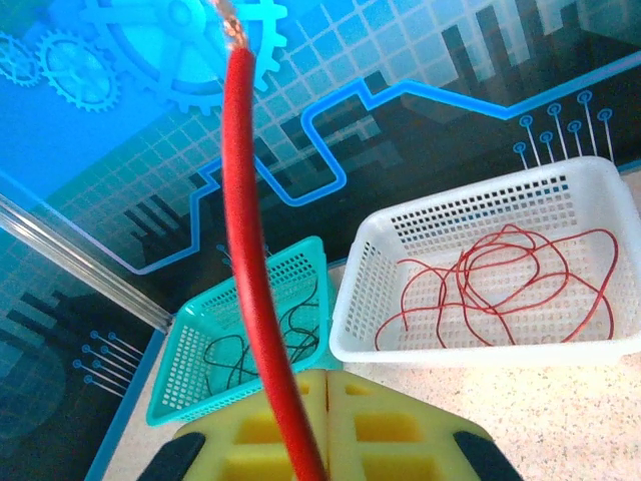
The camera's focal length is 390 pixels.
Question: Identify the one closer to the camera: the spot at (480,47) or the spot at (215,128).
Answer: spot at (480,47)

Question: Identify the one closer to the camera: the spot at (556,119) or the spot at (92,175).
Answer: spot at (556,119)

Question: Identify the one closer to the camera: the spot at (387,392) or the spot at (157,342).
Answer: spot at (387,392)

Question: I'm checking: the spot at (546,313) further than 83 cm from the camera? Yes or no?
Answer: no

